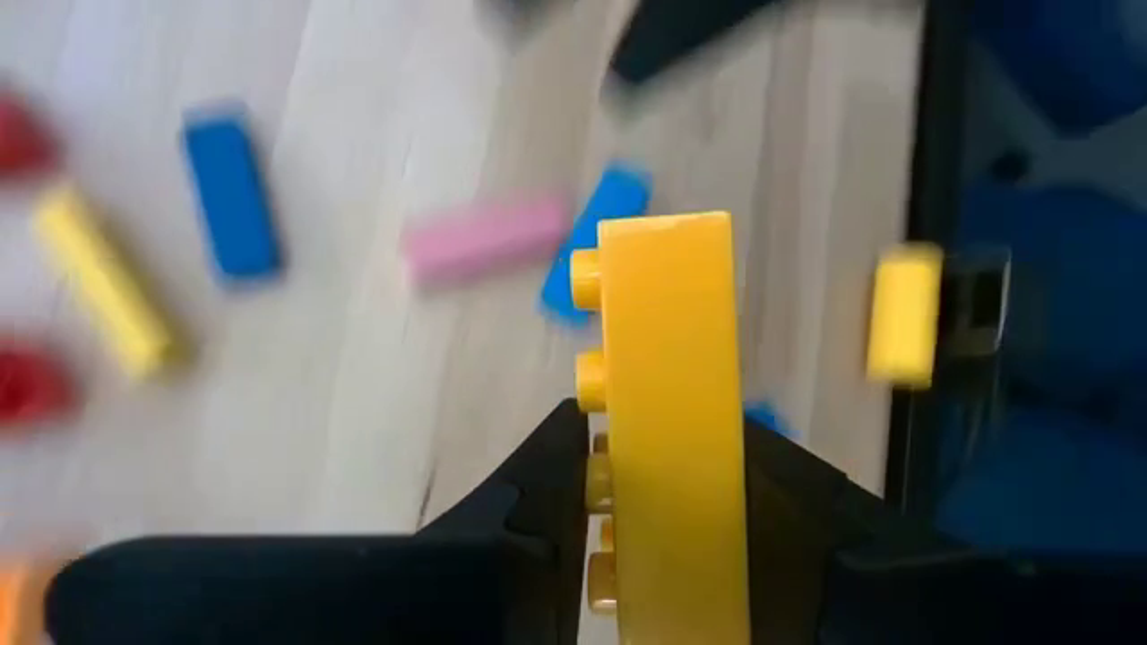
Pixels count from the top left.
How much distance lies between the pink bar located at [484, 239] and the long yellow block located at [133, 325], point to point (centimeters)?
=> 14.1
Give the true size of the long yellow block located at [133, 325] along its longest axis. I need it in centimeters.
=> 7.7
the pink bar how wide
I need it in centimeters.
=> 3.0
